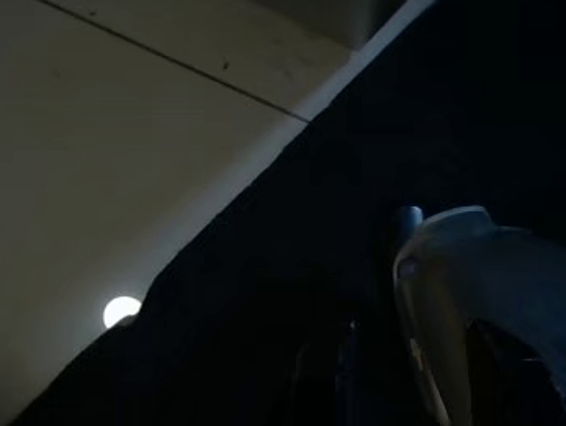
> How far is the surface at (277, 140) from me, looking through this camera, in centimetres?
It's roughly 56.7 centimetres from the lens.
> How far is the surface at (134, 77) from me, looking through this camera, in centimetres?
It's roughly 58.4 centimetres from the lens.
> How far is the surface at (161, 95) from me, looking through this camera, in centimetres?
It's roughly 58.1 centimetres from the lens.
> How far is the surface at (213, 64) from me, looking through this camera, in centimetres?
It's roughly 57.0 centimetres from the lens.
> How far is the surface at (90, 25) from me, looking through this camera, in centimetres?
It's roughly 58.6 centimetres from the lens.
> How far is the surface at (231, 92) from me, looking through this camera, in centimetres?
It's roughly 57.0 centimetres from the lens.
